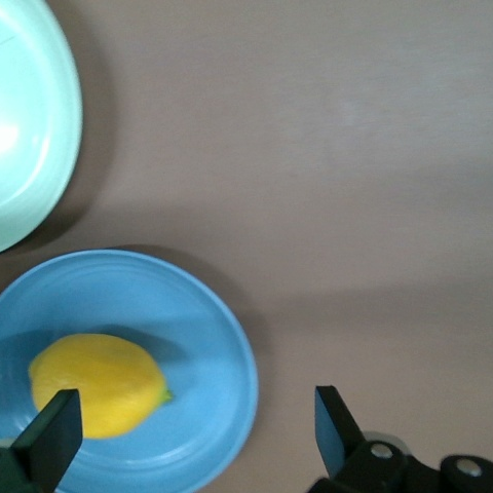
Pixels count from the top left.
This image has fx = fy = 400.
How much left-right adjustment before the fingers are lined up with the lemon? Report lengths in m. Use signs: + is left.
0.067

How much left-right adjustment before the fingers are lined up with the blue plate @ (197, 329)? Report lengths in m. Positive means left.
0.007

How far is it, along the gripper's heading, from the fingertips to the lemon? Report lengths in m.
0.075

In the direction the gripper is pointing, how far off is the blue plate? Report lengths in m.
0.112

